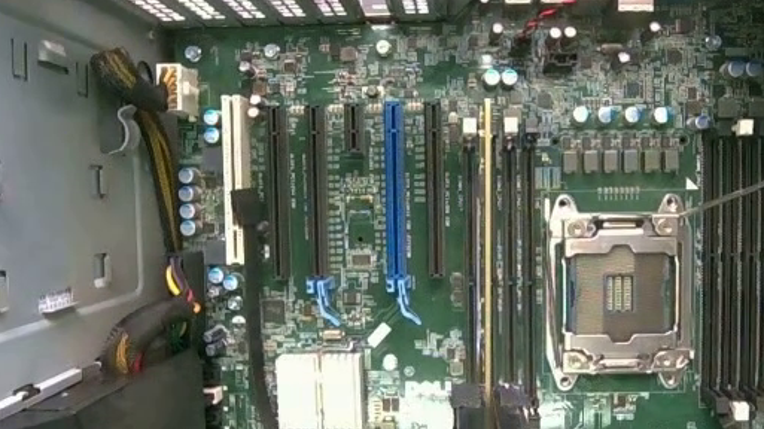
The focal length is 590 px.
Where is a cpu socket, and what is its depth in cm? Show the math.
Pixel: (618, 276)
Opposite edges: (618, 214), (620, 373)
Apparent size = sqrt((620 - 618)^2 + (373 - 214)^2) = 159 px
Physical size: about 8.3 cm
Depth = focal length * physical size / apparent size = 590 * 8.3 / 159 = 30.8 cm
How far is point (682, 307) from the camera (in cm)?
30.7
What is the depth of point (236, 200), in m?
0.286
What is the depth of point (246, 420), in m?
0.316
